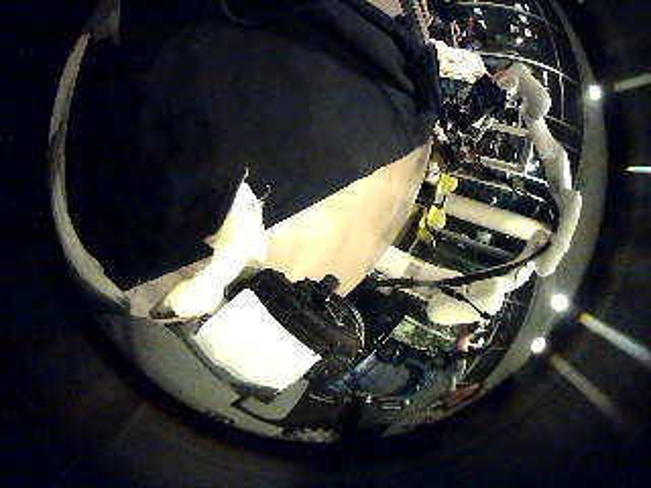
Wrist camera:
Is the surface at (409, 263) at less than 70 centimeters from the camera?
yes
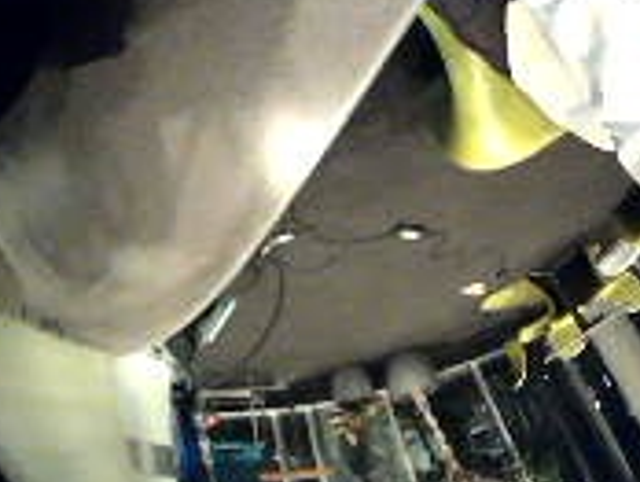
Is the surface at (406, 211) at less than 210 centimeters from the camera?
yes
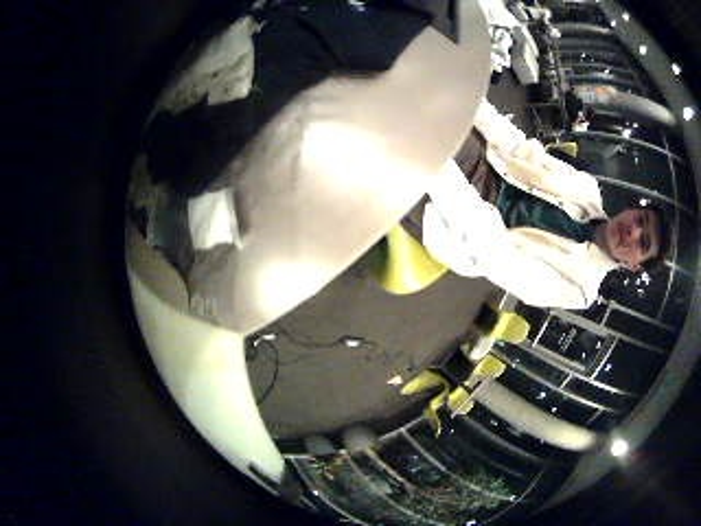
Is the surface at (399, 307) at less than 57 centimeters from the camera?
no
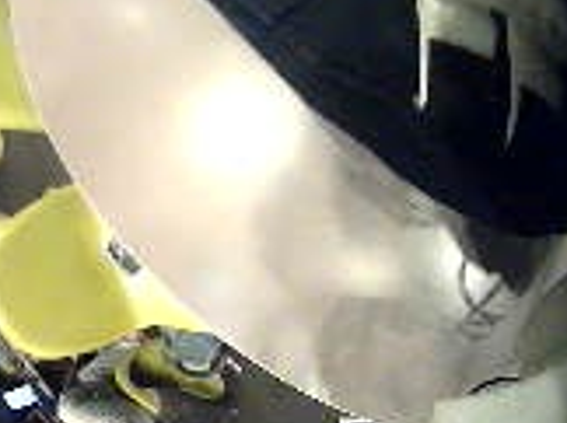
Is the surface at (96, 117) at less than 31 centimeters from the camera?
yes
